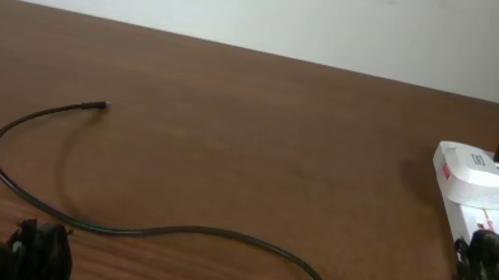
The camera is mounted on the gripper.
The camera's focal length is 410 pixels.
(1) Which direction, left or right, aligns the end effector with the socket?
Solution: right
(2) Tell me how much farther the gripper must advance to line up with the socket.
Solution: 20.5 centimeters
